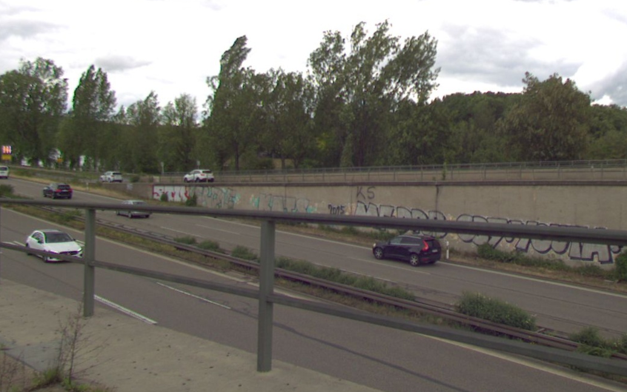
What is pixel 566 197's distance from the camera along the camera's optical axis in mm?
33763

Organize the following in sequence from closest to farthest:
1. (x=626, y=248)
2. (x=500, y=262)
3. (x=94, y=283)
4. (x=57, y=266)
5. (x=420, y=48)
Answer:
(x=94, y=283)
(x=626, y=248)
(x=57, y=266)
(x=500, y=262)
(x=420, y=48)

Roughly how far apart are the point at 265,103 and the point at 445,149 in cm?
2069

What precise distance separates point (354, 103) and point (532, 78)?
21382mm

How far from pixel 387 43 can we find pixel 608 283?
136 ft

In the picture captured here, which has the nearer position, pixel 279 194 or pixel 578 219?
pixel 578 219

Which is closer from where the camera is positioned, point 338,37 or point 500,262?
point 500,262

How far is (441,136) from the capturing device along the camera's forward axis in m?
53.1

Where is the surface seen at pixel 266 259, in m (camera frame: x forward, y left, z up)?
(30.74, 2.29, -3.07)

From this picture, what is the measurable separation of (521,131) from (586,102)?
525cm

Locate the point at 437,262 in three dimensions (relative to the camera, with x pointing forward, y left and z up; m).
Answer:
(34.01, -7.04, -3.61)

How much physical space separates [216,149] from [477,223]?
46192 mm

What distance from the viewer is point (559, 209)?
34.1 meters

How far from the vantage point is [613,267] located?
32008 millimetres

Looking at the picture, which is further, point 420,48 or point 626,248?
point 420,48

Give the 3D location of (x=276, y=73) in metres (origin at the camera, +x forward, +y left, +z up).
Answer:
(67.83, 4.09, 13.44)

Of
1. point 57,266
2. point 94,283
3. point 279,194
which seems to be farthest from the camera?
point 279,194

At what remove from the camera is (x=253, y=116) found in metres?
62.5

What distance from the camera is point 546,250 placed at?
114ft

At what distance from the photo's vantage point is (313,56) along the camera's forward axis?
221ft

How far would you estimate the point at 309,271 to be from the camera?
93.6 ft

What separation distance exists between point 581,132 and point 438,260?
55.1ft

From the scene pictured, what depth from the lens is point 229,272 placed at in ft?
106
